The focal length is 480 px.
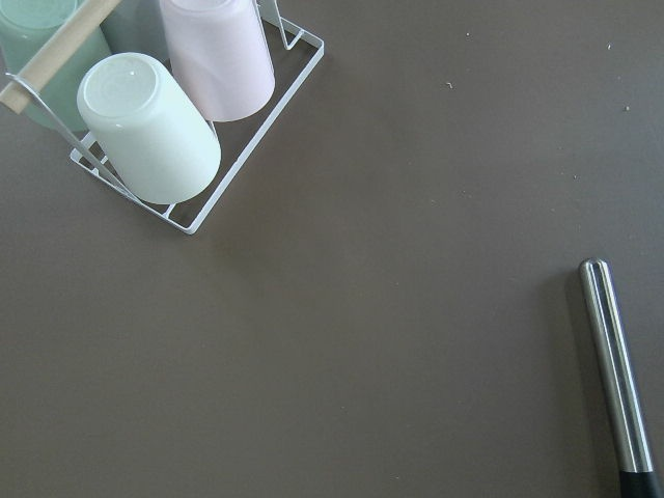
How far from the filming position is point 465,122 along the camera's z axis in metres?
0.47

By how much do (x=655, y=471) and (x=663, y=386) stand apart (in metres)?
0.07

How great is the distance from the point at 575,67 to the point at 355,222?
11.05 inches

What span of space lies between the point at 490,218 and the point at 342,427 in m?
0.23

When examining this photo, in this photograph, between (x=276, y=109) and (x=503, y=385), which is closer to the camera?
(x=503, y=385)

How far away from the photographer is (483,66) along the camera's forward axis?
0.48 meters

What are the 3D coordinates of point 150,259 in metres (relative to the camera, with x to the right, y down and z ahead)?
(-0.160, 0.007, 0.425)

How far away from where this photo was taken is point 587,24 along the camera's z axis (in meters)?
0.50

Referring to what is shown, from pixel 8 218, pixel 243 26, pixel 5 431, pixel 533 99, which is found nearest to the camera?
pixel 243 26

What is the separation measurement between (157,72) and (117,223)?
18.7 cm

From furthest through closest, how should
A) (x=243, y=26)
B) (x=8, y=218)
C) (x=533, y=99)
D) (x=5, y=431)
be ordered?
(x=533, y=99) → (x=8, y=218) → (x=5, y=431) → (x=243, y=26)

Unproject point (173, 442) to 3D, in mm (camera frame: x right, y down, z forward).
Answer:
(-127, 153, 387)

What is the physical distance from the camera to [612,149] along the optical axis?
46.6 cm

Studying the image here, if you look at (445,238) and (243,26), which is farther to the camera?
(445,238)

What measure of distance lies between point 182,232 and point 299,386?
170mm

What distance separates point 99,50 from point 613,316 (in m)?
0.45

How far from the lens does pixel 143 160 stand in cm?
30.8

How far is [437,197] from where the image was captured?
0.45m

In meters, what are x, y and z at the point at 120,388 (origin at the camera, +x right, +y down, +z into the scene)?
(-0.174, 0.112, 0.397)

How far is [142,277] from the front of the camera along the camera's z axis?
42.1 cm

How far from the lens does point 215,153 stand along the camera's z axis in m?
0.35

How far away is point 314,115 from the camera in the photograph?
18.35 inches

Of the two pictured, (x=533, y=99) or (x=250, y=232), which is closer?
(x=250, y=232)
